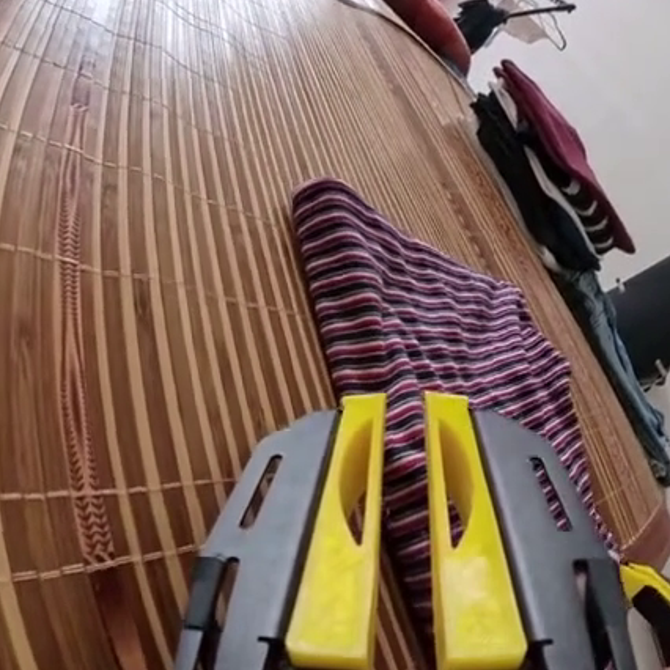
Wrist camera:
Taking depth into account, the surface at (x=493, y=150) and the surface at (x=389, y=148) are 43.8 cm apart.
From the lens, the surface at (x=493, y=150) is about 84.4 cm away.
The distance from the surface at (x=293, y=269) to the surface at (x=321, y=129) is 20.5 cm.
Looking at the surface at (x=389, y=148) and the surface at (x=299, y=172), the camera sits closer to the surface at (x=299, y=172).
Of the surface at (x=321, y=129) and the surface at (x=293, y=269), the shallower in depth is the surface at (x=293, y=269).
The range from the camera to the surface at (x=593, y=390) is 57.5 cm.
The surface at (x=13, y=296) lies at a distance from the surface at (x=593, y=390) of about 66.5 cm.
